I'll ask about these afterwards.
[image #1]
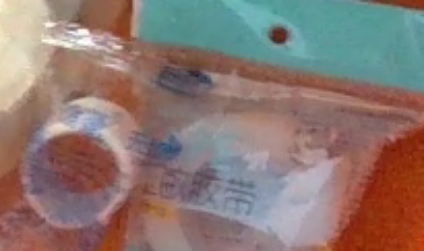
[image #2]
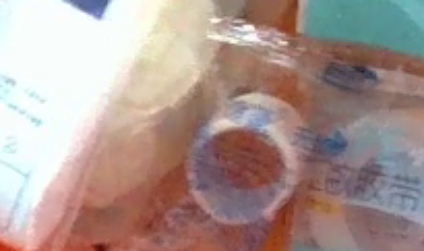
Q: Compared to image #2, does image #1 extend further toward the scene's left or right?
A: right
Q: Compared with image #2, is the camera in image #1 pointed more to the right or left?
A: right
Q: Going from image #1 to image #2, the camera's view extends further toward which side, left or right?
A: left
